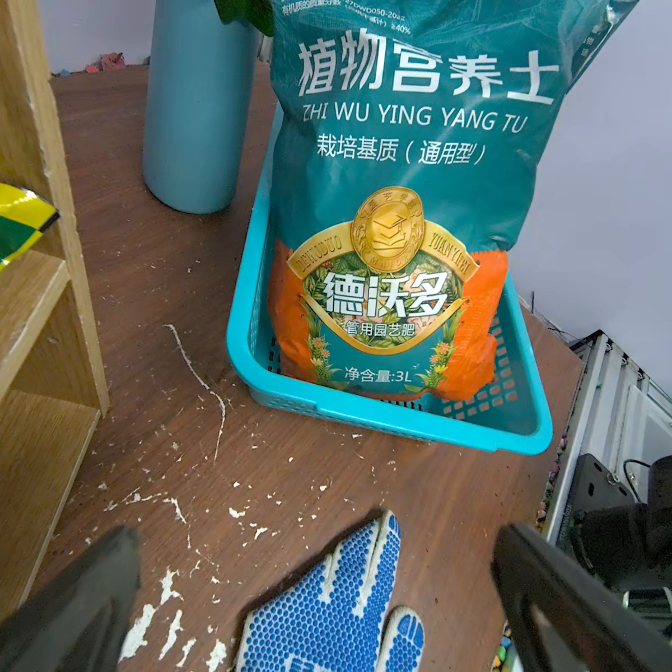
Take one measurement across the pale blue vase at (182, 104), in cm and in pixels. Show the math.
Actual size ≈ 8.8 cm
Edges: (147, 100), (247, 112)
Size in the image = sqrt((247 - 147)^2 + (112 - 100)^2) = 101 px
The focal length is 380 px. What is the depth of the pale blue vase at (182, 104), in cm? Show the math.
Depth = focal length * actual size / size in the image = 380 * 8.8 / 101 = 33.1 cm
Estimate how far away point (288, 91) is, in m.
0.239
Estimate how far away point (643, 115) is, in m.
0.463
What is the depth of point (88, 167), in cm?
39.6
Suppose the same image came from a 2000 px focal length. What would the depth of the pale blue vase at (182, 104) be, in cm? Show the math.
Depth = focal length * actual size / size in the image = 2000 * 8.8 / 101 = 174.3 cm
